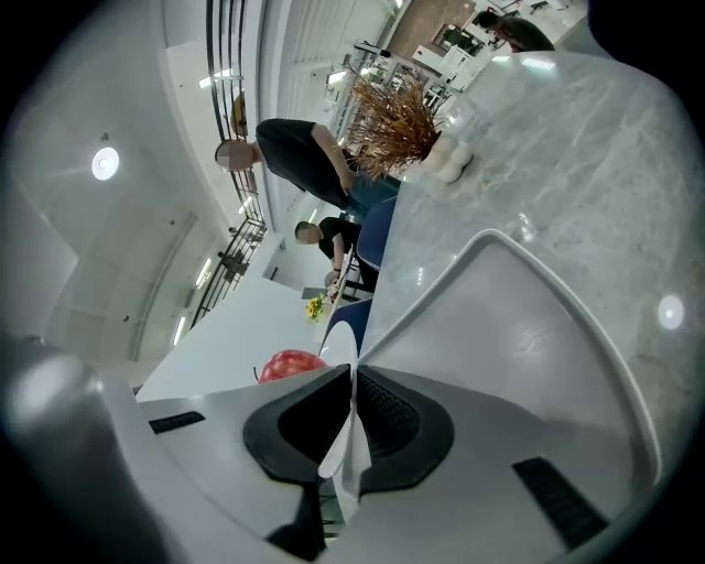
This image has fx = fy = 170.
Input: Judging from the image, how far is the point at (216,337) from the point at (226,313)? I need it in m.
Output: Approx. 0.413 m.
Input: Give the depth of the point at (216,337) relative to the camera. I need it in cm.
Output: Approx. 207.2 cm.
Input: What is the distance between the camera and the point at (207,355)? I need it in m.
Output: Approx. 1.954 m.
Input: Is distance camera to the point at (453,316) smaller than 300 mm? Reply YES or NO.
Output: YES.
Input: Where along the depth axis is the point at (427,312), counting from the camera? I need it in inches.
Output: Approx. 8.4 in.
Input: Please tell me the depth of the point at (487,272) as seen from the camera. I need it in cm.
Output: Approx. 14.9 cm.
